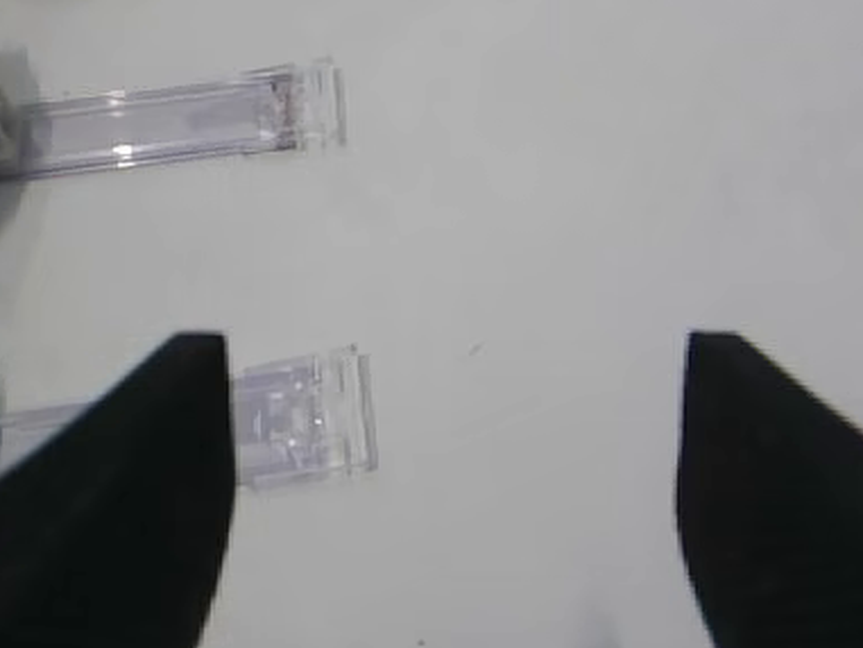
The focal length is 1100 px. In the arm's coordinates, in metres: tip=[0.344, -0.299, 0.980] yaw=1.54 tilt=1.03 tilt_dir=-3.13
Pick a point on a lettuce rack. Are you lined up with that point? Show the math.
Lettuce rack: at (293, 413)
Where the gripper would land if lowered straight down: below the picture
Gap right in the picture ≈ -0.061 m
Gap up in the picture ≈ 0.095 m
Picture right, in the arm's axes = (cos(yaw), sin(yaw)) = (cos(1.54), sin(1.54)) = (0.031, 1.000)
Picture up, in the arm's axes = (-sin(yaw), cos(yaw)) = (-1.000, 0.031)
Move = gap right * picture right + gap up * picture up = -0.061 * (0.031, 1.000) + 0.095 * (-1.000, 0.031) = (-0.097, -0.058) m
Target = tip + move = (0.344, -0.299) + (-0.097, -0.058) = (0.247, -0.357) m
Distance to move = sqrt((-0.097)^2 + (-0.058)^2) = 0.113 m
Lined up (within 0.02 m)? 0.113 >= 0.02, so no
